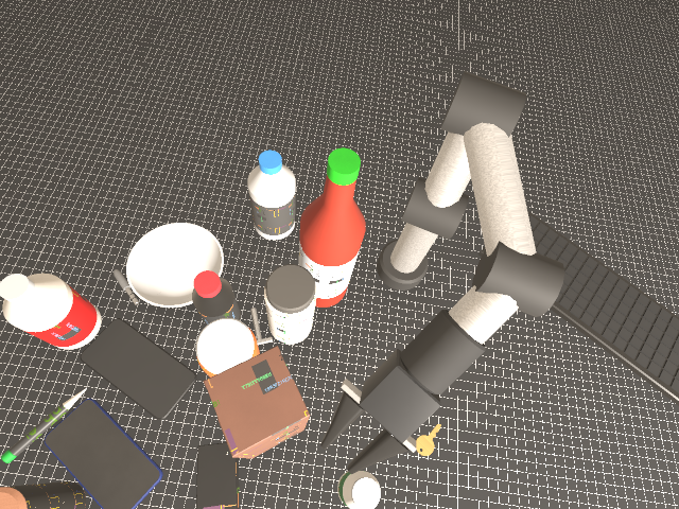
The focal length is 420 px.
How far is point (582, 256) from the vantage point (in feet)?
2.322

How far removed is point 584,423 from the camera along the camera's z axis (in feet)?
1.980

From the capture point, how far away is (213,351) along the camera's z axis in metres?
0.472

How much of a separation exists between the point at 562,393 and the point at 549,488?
0.427 feet

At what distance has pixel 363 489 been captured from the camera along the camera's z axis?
450mm

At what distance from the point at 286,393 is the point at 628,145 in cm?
86.0

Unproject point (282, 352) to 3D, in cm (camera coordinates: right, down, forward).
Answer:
(-8.1, 14.0, 60.4)

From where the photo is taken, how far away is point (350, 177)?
15.24 inches

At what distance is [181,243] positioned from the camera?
64.8cm

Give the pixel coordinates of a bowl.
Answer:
(172,263)

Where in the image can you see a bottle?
(49, 310)

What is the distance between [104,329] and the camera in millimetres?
586

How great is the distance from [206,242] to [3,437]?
1.133ft

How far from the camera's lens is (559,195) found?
0.781 meters

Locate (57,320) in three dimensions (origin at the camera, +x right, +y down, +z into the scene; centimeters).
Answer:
(-33.3, 7.8, 50.1)

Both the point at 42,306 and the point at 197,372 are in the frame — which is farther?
the point at 197,372

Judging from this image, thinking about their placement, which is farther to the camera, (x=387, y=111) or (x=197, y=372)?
(x=387, y=111)

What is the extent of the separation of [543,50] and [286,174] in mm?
745

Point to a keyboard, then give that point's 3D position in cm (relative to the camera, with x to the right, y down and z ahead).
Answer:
[613, 312], at (43.4, 9.2, 67.1)

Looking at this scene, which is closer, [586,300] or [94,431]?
[94,431]

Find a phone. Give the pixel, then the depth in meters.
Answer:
(139, 368), 0.567 meters
